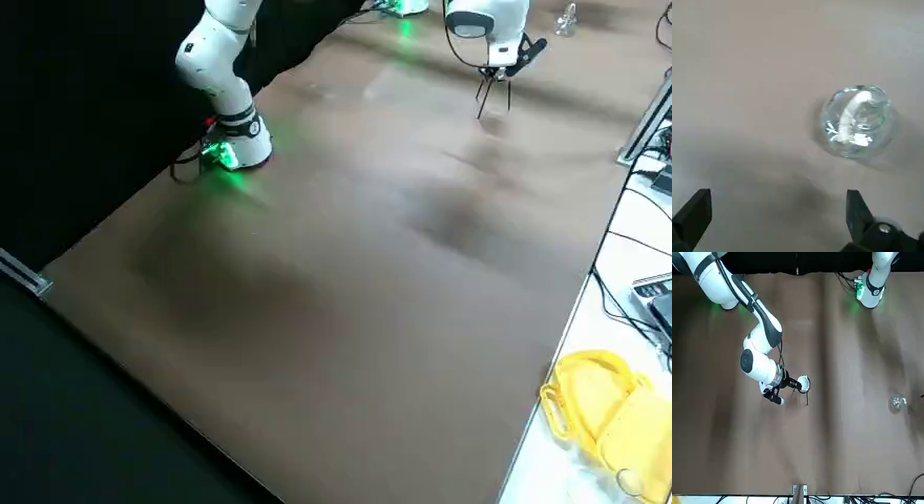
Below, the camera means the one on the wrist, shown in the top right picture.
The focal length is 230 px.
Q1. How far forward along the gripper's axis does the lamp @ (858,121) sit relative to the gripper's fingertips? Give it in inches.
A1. 2.5 in more.

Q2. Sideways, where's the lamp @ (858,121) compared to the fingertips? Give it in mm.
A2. I'd say 67 mm right.

